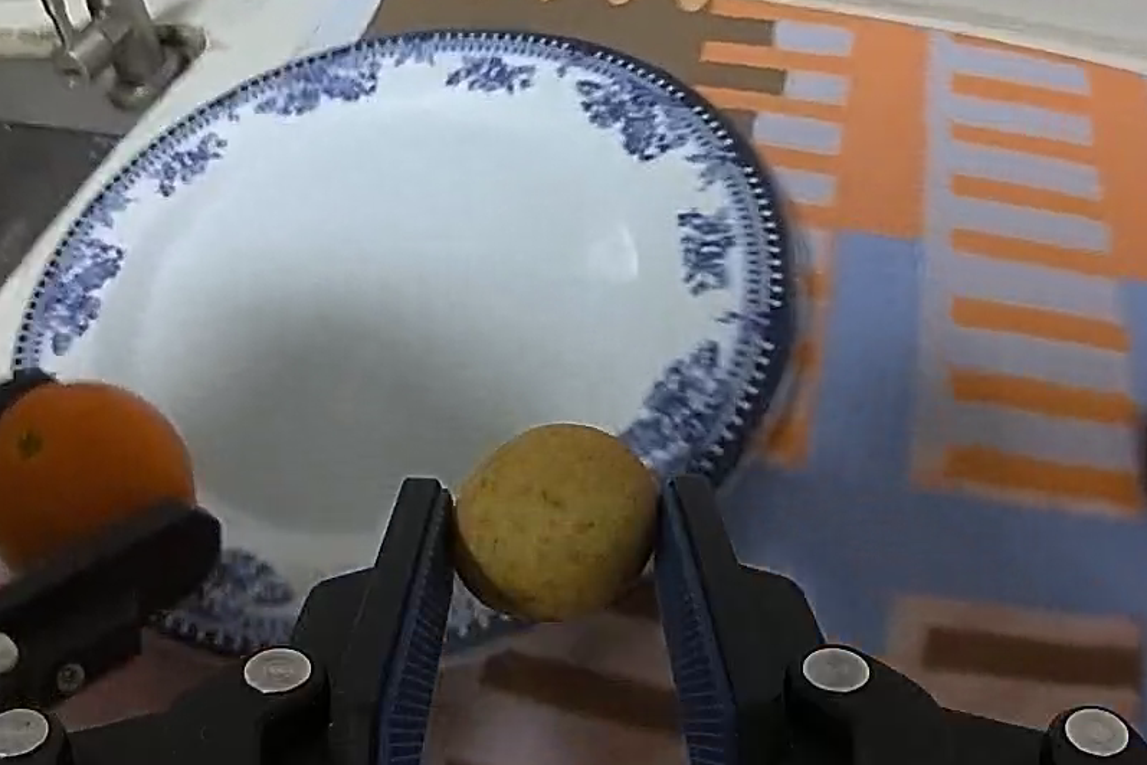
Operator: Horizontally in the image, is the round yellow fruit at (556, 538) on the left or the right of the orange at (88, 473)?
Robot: Right
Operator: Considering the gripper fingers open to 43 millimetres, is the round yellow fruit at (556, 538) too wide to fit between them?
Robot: No
